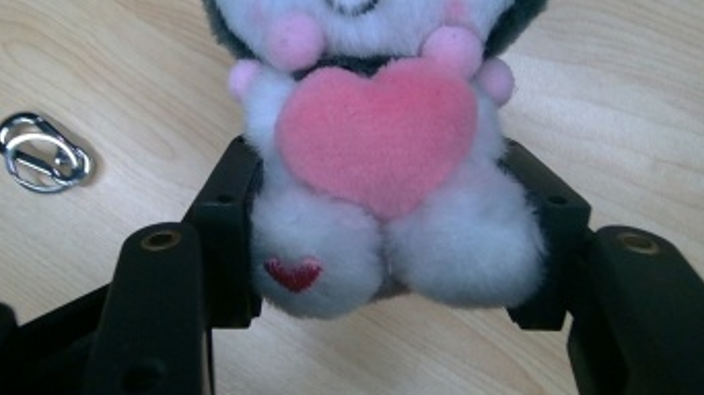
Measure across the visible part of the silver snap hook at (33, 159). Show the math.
Real size: about 3.1 cm
Endpoints: (14, 179), (60, 134)
Size in the image = sqrt((60 - 14)^2 + (179 - 134)^2) = 64 px
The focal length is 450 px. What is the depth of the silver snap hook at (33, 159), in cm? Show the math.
Depth = focal length * real size / size in the image = 450 * 3.1 / 64 = 21.8 cm
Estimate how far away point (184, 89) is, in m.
0.209
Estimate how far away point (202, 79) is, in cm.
20.9
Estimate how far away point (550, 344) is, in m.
0.189
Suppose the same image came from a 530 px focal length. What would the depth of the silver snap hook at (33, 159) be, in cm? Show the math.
Depth = focal length * real size / size in the image = 530 * 3.1 / 64 = 25.7 cm
